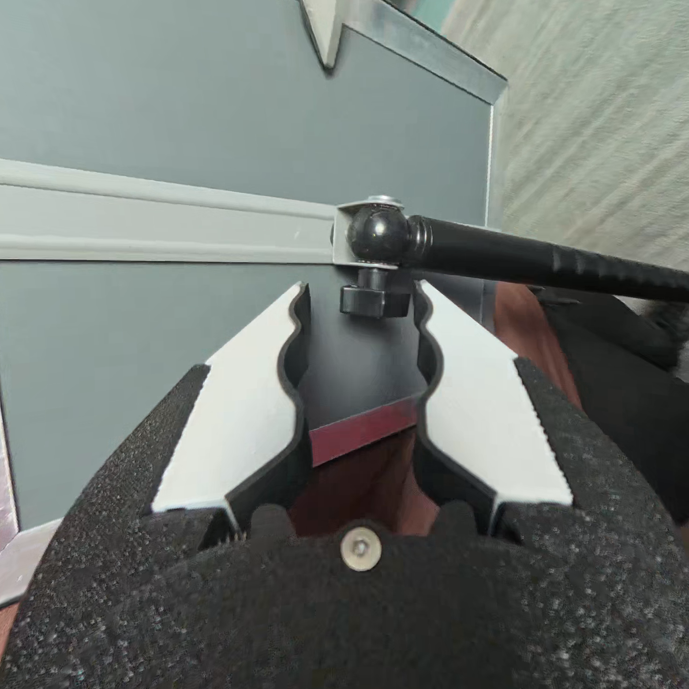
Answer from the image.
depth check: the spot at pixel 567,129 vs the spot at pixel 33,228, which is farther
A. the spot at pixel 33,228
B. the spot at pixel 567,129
B.

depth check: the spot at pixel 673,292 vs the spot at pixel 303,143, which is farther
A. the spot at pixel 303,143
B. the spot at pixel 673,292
B.

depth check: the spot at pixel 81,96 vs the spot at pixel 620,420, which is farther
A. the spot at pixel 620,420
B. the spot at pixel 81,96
A.

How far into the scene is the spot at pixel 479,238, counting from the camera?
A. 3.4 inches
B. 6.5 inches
B.

